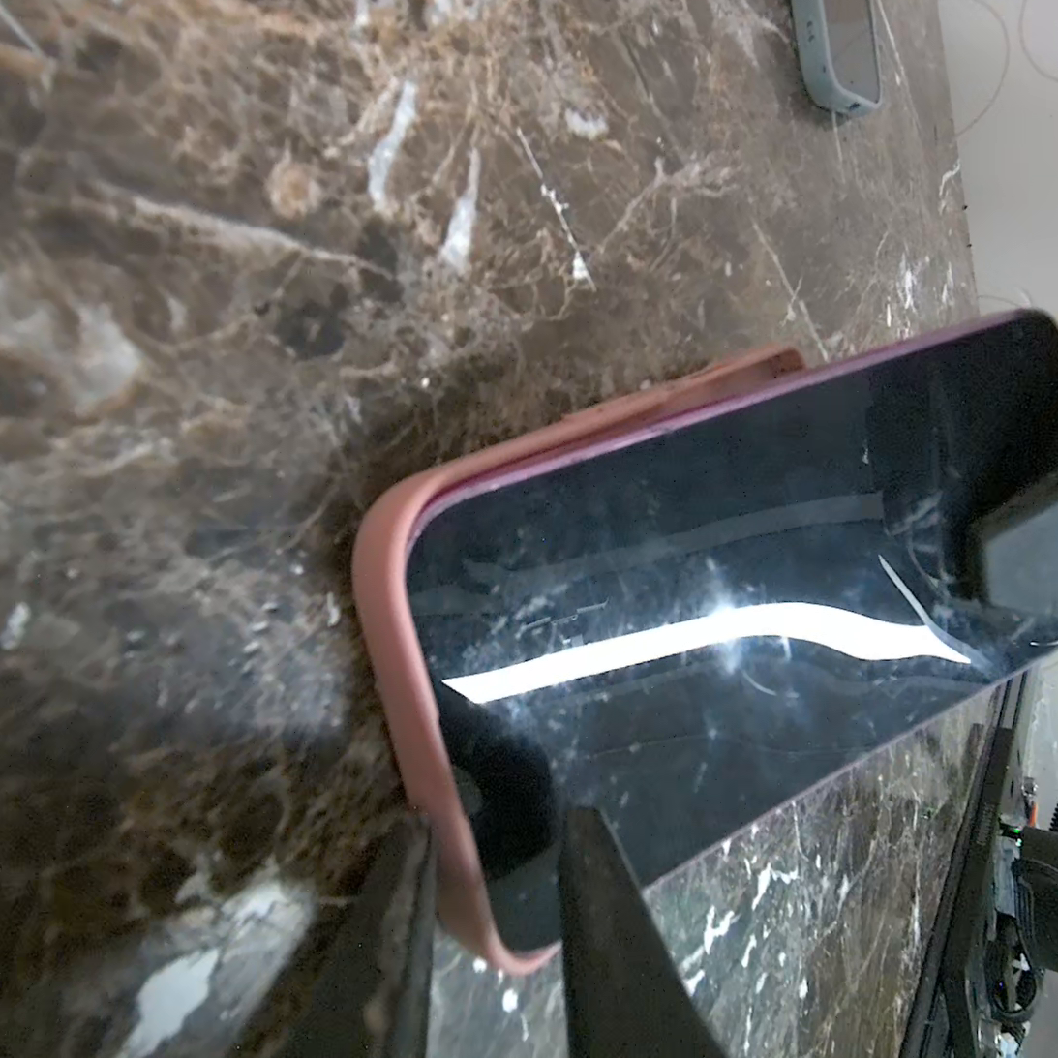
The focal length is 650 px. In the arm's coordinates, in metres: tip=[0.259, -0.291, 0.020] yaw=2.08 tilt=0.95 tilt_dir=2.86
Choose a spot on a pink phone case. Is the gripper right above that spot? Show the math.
Pink phone case: pixel (392, 523)
Spot straight below the gripper: (491, 854)
Offset right in the image: about -0.017 m
Offset up in the image: about 0.044 m
Image right, in the arm's axes = (cos(yaw), sin(yaw)) = (cos(2.08), sin(2.08)) = (-0.487, 0.873)
Image up, in the arm's axes = (-sin(yaw), cos(yaw)) = (-0.873, -0.487)
Move = offset right * image right + offset up * image up = -0.017 * (-0.487, 0.873) + 0.044 * (-0.873, -0.487) = (-0.030, -0.036) m
New position = tip + move = (0.259, -0.291) + (-0.030, -0.036) = (0.229, -0.327) m
Length of the move = sqrt((-0.030)^2 + (-0.036)^2) = 0.047 m
Lined up (within 0.02 m)? 0.047 >= 0.02, so no
